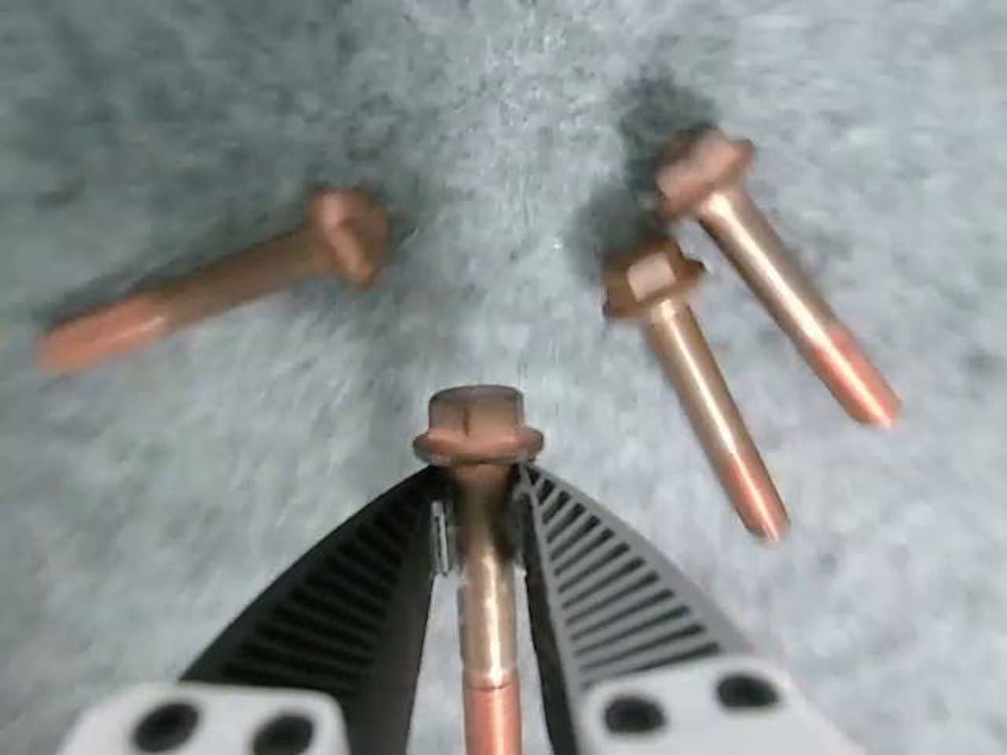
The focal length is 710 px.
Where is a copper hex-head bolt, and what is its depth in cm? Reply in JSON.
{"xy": [340, 243], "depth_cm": 12.5}
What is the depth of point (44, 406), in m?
0.15
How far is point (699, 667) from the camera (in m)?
0.07
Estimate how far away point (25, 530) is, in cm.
15.8
